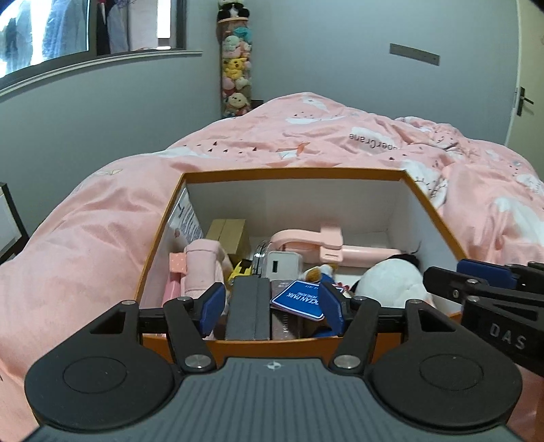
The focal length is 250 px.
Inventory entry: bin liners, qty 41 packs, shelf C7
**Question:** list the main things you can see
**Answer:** Black gripper fingers, a box of mixed small items, pink patterned bedding, a window, a wall vent and a hanging column of plush toys.

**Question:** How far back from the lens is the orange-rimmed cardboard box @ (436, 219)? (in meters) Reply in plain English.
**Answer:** 0.247 metres or so.

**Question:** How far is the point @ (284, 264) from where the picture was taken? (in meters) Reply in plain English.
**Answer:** About 0.268 metres.

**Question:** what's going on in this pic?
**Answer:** A black gripper is in front of an open box of assorted small items sitting on a bed with pink bedding, in a room with pale walls.

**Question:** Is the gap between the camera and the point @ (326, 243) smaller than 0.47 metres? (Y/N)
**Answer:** Y.

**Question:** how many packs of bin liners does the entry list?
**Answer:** It lists 41 packs.

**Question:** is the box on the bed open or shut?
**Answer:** It's open at the top, with the stuff inside showing.

